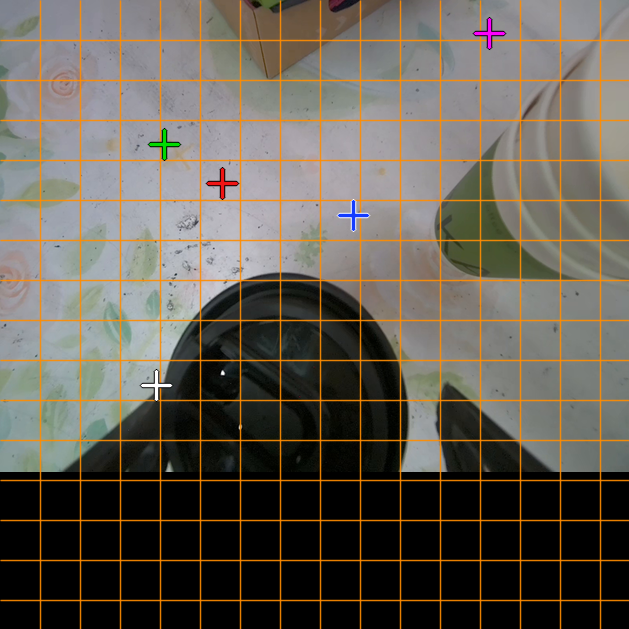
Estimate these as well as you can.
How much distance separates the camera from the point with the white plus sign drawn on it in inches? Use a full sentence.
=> The depth of the point with the white plus sign drawn on it is 7.7 inches.
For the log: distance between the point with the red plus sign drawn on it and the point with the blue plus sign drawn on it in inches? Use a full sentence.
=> Going straight from the point with the red plus sign drawn on it to the point with the blue plus sign drawn on it covers 4.5 inches.
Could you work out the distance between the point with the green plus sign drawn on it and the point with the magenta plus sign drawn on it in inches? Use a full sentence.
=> The segment joining the point with the green plus sign drawn on it and the point with the magenta plus sign drawn on it has a length of 12.2 inches.
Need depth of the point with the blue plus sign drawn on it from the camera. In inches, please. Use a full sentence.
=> By my estimate, the point with the blue plus sign drawn on it is 8.7 inches from the camera.
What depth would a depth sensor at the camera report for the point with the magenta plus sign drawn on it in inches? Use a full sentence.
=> The distance from the camera to the point with the magenta plus sign drawn on it is 10.0 inches.
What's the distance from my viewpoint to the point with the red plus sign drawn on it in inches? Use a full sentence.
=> The point with the red plus sign drawn on it is at a depth of 9.0 inches.
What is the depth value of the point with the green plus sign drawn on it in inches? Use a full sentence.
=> The estimated depth of the point with the green plus sign drawn on it from the camera is 9.4 inches.
